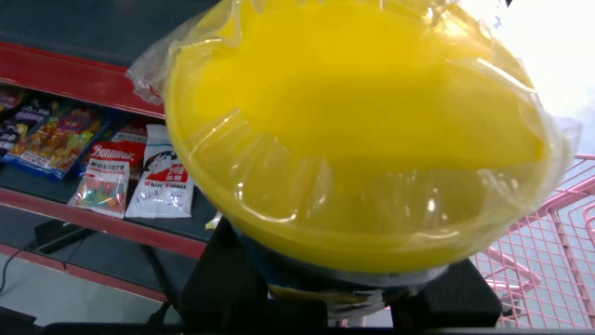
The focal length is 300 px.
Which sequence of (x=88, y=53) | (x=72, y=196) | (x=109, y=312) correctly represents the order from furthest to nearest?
(x=109, y=312) > (x=72, y=196) > (x=88, y=53)

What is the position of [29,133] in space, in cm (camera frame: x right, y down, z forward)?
(-62.6, -8.2, 71.9)

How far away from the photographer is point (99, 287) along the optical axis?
3.277 feet

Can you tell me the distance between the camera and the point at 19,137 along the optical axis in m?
0.712

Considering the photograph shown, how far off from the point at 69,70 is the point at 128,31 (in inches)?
2.72

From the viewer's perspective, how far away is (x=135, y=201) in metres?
0.646

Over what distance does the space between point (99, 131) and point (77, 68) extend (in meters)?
0.521

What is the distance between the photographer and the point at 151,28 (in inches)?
12.37

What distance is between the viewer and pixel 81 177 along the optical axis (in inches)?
26.82

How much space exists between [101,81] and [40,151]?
22.77 inches

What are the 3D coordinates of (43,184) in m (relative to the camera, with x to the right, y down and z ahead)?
(-0.555, 0.036, 0.673)

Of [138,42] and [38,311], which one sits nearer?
[138,42]

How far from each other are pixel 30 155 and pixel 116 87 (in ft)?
1.964

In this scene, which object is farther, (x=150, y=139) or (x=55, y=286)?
(x=55, y=286)

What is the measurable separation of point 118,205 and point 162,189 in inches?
3.88

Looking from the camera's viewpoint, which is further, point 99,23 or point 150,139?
point 150,139

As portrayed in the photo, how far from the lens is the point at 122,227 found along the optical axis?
64.7 centimetres

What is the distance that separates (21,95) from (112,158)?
0.373 meters

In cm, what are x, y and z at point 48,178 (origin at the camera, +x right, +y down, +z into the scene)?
(-54.8, 2.2, 67.9)

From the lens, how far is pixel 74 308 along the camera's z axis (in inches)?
38.24

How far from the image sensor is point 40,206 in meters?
0.670

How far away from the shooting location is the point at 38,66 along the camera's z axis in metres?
0.289

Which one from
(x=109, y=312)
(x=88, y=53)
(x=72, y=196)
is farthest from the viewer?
(x=109, y=312)
